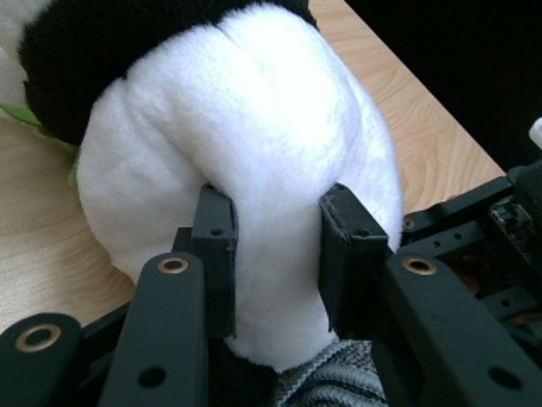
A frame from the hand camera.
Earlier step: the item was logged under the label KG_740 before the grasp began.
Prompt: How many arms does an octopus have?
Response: Eight arms

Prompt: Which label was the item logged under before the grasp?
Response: It was logged under the label KG_740.

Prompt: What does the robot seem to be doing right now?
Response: It seems to be grasping or picking up a soft toy.

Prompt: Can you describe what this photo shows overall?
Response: A black gripper is closed around part of a white and black plush toy that looks like a panda. The toy is above a light wood-grain surface, with some grey textured fabric or cord near the bottom of the view. A dark area fills the upper right corner.

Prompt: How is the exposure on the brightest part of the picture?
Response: The white fur is very bright and looks nearly washed out in places.

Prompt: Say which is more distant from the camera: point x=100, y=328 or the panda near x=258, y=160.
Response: The panda near x=258, y=160 sits farther back.

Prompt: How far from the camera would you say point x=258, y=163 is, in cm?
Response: Looks like 9.0cm.

